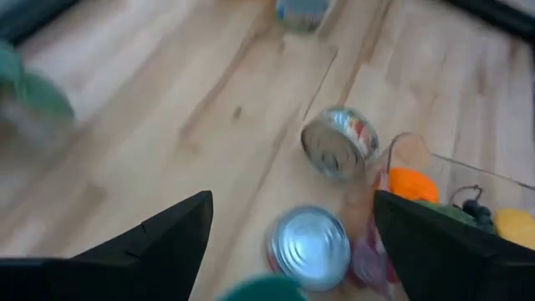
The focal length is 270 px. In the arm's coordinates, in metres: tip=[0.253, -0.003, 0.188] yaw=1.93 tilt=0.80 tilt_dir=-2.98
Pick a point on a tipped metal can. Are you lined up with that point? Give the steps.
Tipped metal can: pixel (336, 150)
Where the gripper would land if lowered vertically: (244, 247)
Error right in the picture ≈ 0.094 m
Error up in the picture ≈ 0.098 m
Picture right, in the arm's axes = (cos(yaw), sin(yaw)) = (cos(1.93), sin(1.93)) = (-0.352, 0.936)
Picture up, in the arm's axes = (-sin(yaw), cos(yaw)) = (-0.936, -0.352)
Move = error right × picture right + error up × picture up = 0.094 × (-0.352, 0.936) + 0.098 × (-0.936, -0.352) = (-0.125, 0.053) m
Target = tip + move = (0.253, -0.003) + (-0.125, 0.053) = (0.128, 0.050) m
Distance to move = √((-0.125)² + 0.053²) = 0.136 m
Lined up (within 0.02 m)? 0.136 ≥ 0.02, so no
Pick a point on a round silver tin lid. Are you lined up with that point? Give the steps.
Round silver tin lid: pixel (308, 245)
Where the gripper would land if lowered vertically: (244, 247)
Error right in the picture ≈ 0.065 m
Error up in the picture ≈ 0.001 m
Picture right, in the arm's axes = (cos(yaw), sin(yaw)) = (cos(1.93), sin(1.93)) = (-0.352, 0.936)
Picture up, in the arm's axes = (-sin(yaw), cos(yaw)) = (-0.936, -0.352)
Move = error right × picture right + error up × picture up = 0.065 × (-0.352, 0.936) + 0.001 × (-0.936, -0.352) = (-0.024, 0.060) m
Target = tip + move = (0.253, -0.003) + (-0.024, 0.060) = (0.229, 0.057) m
Distance to move = √((-0.024)² + 0.060²) = 0.065 m
Lined up (within 0.02 m)? 0.065 ≥ 0.02, so no
